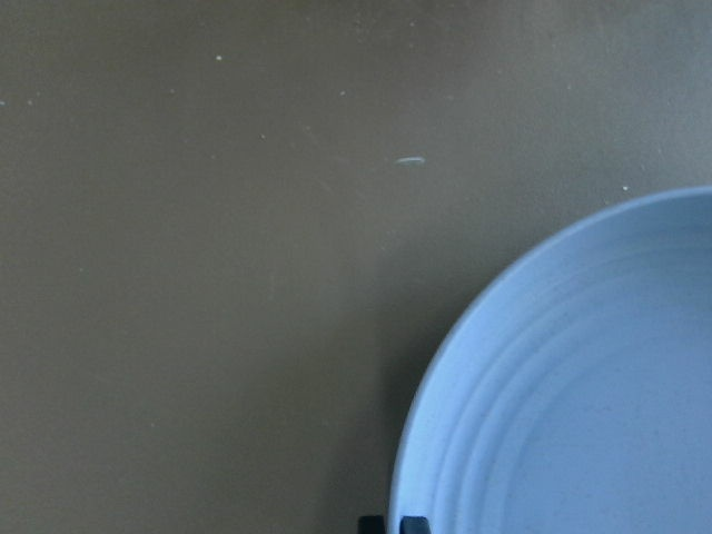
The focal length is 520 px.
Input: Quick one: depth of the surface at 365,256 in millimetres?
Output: approximately 175 mm
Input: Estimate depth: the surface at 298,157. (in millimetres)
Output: approximately 175 mm
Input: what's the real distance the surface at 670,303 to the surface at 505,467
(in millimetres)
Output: approximately 80 mm
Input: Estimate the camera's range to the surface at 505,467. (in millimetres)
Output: approximately 171 mm
